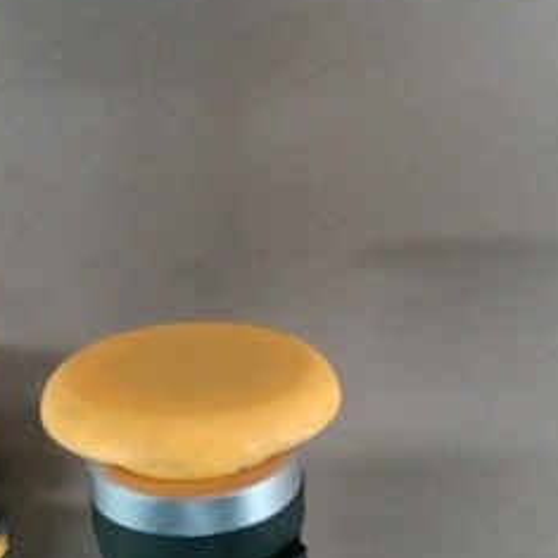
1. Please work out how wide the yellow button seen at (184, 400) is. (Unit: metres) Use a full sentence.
The yellow button seen at (184, 400) has a width of 0.040 metres.
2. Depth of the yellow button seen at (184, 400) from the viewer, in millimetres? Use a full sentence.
The estimated depth of the yellow button seen at (184, 400) from the camera is 121 millimetres.
